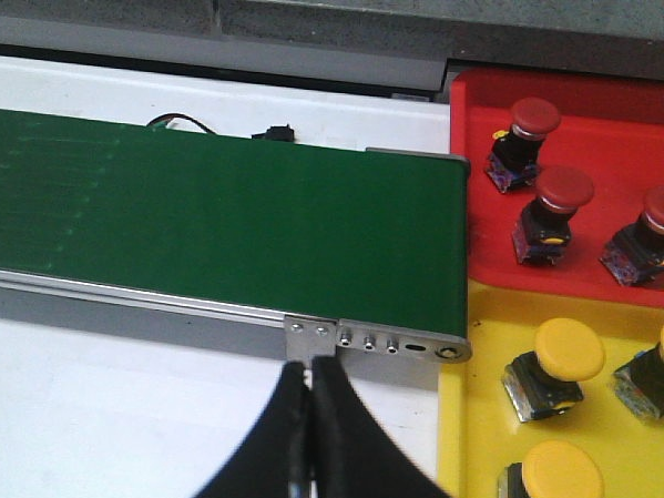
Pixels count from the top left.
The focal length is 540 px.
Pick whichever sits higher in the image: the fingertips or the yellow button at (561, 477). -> the fingertips
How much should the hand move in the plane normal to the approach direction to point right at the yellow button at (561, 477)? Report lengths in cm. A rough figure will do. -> right by 12 centimetres, then down by 12 centimetres
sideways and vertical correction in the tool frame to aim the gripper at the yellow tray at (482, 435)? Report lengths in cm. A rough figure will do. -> right by 11 centimetres, then down by 16 centimetres
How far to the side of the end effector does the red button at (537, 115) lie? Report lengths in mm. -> right by 171 millimetres
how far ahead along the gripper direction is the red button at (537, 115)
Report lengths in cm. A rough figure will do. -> 33 centimetres
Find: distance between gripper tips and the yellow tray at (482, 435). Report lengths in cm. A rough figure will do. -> 27 centimetres
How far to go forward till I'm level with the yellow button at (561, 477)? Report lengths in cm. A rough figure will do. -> 11 centimetres
